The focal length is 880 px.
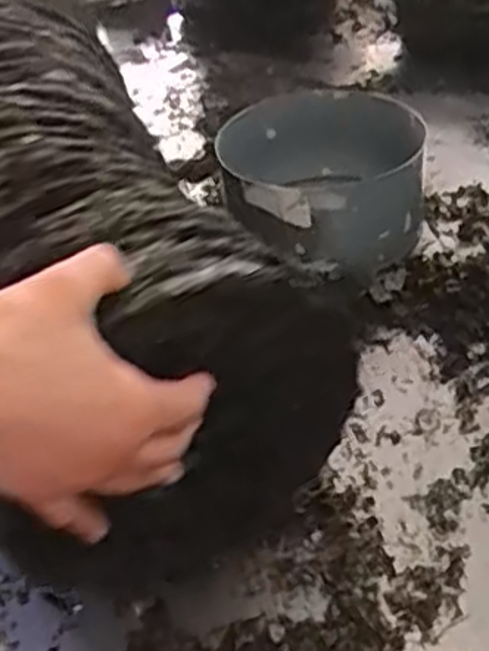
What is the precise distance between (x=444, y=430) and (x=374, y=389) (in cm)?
6.2

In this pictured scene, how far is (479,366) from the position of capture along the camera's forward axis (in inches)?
26.07

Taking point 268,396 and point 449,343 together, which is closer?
point 268,396

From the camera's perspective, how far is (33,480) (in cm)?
37.0

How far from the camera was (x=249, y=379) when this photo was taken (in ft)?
1.533

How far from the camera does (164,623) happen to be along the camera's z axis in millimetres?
521

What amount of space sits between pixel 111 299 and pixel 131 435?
0.206ft

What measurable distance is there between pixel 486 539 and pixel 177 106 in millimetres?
700

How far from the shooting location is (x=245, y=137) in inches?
33.14

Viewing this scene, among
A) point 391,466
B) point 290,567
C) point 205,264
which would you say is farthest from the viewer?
point 391,466

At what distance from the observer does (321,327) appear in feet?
1.528

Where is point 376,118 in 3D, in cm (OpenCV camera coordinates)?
(13.4, -20.9, 90.2)

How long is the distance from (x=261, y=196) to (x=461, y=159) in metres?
0.277

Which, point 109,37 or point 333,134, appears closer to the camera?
point 333,134

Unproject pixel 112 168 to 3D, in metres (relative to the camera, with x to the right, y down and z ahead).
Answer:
(-0.080, -0.095, 0.549)

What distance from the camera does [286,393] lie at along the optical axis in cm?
48.6

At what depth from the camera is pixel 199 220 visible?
0.492 meters

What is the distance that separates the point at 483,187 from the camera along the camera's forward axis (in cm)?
85.7

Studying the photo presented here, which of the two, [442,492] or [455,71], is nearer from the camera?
[442,492]

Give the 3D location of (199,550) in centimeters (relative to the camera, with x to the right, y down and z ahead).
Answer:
(-2.8, 13.9, 53.3)

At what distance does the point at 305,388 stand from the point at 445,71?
0.678 m

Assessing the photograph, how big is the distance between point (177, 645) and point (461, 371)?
0.300m

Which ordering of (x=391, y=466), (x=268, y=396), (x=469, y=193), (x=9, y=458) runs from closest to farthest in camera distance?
(x=9, y=458)
(x=268, y=396)
(x=391, y=466)
(x=469, y=193)
